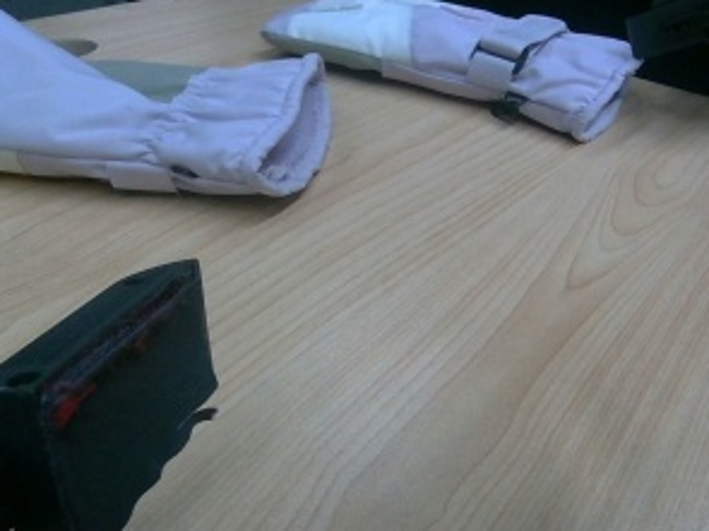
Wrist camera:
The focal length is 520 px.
1. Say the depth of pixel (505,416). Report lengths in cm.
14.5 centimetres
2. Say the depth of pixel (54,450). Report lengths in cm.
6.0 centimetres
3. Say the depth of pixel (30,152). Report lengths in cm.
23.2 centimetres
4. Say the depth of pixel (73,80). Report lengths in cm.
23.9 centimetres
5. Say the depth of pixel (505,263). Report lengths in cm.
19.8 centimetres
6. Say the depth of pixel (143,426). Report lengths in cm.
7.5 centimetres
